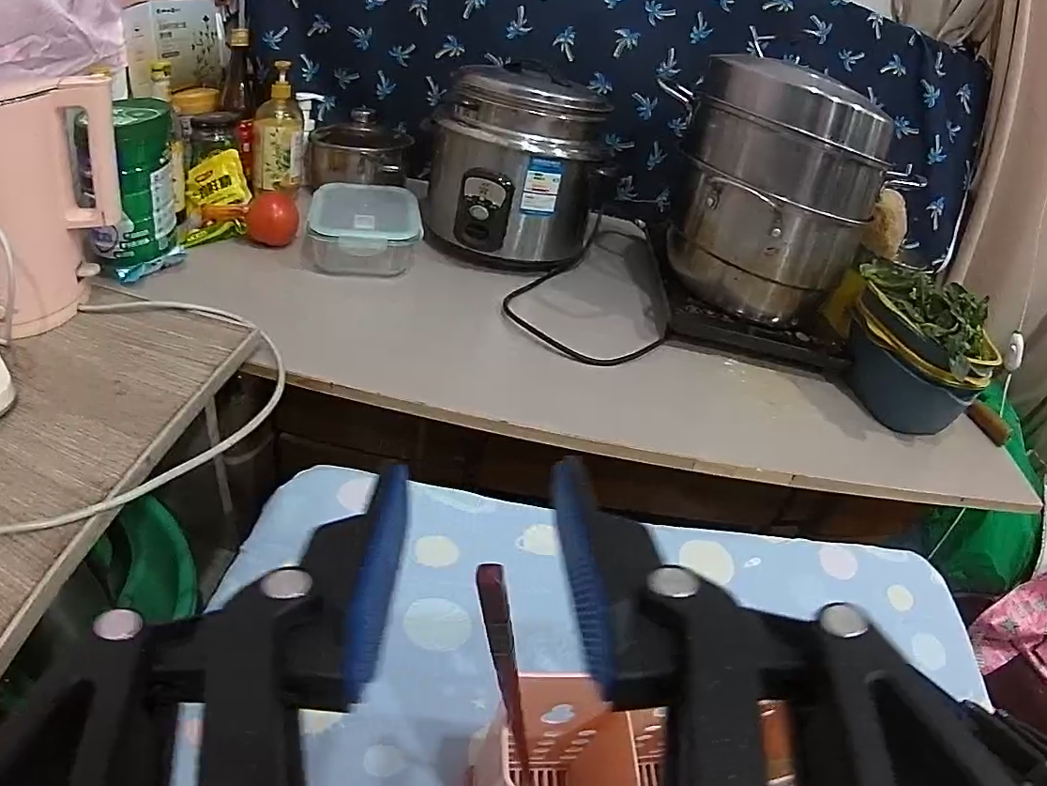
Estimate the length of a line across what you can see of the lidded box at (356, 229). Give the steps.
Real size ~ 15.1 cm
Edges: (303, 226), (422, 234)
Size in the image = sqrt((422 - 303)**2 + (234 - 226)**2) = 119 px
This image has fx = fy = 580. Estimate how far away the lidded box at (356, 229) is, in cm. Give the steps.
Depth = focal length * real size / size in the image = 580 * 15.1 / 119 = 73.6 cm
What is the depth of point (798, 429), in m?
0.59
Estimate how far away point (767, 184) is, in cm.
61.0
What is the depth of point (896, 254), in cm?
72.3
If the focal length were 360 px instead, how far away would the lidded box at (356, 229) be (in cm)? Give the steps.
Depth = focal length * real size / size in the image = 360 * 15.1 / 119 = 45.7 cm
